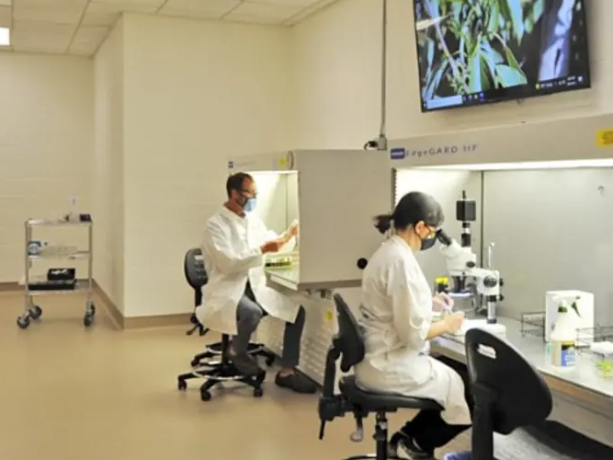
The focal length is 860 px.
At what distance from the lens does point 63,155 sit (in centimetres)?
867

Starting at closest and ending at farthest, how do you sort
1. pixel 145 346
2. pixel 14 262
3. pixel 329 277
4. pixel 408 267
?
pixel 408 267 < pixel 329 277 < pixel 145 346 < pixel 14 262

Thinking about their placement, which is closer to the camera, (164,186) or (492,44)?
(492,44)

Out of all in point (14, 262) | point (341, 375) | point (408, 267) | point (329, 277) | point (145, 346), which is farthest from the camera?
point (14, 262)

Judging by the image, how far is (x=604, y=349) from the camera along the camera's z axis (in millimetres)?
2614

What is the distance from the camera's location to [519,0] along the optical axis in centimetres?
346

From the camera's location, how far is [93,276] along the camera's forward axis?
8146 millimetres

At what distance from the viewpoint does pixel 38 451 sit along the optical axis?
12.2 feet

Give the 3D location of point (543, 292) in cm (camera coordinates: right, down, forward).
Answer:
(91, 24, 326)

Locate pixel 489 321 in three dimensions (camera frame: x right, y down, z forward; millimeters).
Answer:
(698, 348, 3257)

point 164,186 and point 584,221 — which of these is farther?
point 164,186

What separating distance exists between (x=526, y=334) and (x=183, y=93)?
4033 mm

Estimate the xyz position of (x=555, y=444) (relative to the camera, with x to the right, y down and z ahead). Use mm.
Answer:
(721, 619, 2466)

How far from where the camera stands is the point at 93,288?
8047 millimetres

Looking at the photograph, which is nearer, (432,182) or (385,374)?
(385,374)

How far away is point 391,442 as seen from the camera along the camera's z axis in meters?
3.43

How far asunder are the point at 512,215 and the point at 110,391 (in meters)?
2.48

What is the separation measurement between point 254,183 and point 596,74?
2044 millimetres

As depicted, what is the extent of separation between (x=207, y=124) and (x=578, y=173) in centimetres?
398

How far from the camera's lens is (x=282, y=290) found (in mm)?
4851

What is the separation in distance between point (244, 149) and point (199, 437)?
3.14m

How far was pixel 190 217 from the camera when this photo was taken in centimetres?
665

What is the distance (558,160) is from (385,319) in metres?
0.86
